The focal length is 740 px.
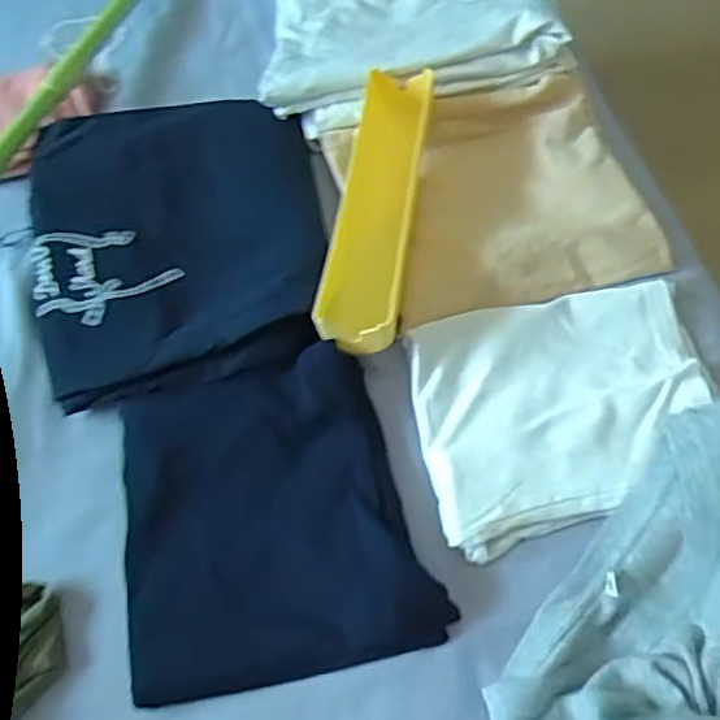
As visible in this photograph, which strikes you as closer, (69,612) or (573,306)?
(69,612)

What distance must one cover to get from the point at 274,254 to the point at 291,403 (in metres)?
0.135

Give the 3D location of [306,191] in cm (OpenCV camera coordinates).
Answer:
(-4.8, -14.9, 65.2)

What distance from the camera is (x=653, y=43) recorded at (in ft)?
6.040

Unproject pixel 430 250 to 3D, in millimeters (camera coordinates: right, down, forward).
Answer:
(55, -85, 571)

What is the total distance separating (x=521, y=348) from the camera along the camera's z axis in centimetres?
56.0

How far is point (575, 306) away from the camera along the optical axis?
573 mm

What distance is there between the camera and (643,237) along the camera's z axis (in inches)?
23.20

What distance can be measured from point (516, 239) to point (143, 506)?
1.115 feet

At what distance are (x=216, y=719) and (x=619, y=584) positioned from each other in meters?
0.260

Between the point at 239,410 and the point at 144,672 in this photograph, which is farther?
the point at 239,410

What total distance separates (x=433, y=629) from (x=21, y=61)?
710 mm

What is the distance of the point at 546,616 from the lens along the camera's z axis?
452mm

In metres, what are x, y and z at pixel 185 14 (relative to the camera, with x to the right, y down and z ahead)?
(-0.178, -0.351, 0.748)

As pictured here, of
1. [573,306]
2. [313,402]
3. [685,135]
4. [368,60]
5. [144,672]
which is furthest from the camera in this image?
[685,135]

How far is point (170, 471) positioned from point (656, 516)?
0.318 meters

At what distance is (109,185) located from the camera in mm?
610

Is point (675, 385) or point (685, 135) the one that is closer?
point (675, 385)

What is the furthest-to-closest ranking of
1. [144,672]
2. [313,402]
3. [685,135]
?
1. [685,135]
2. [313,402]
3. [144,672]

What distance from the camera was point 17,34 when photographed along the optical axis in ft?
2.558

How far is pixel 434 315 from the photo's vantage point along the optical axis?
567mm

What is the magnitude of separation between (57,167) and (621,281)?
0.479 m

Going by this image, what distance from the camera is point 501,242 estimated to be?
1.887 feet
